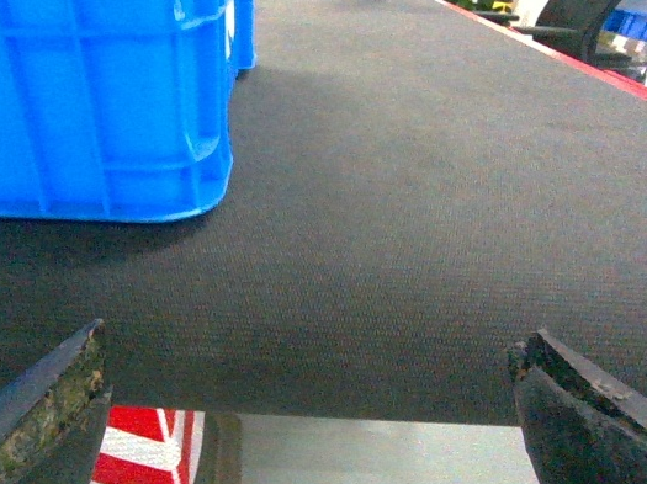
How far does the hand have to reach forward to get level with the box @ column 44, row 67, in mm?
About 116 mm.
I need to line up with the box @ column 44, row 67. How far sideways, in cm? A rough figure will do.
Best guess: 9 cm left.
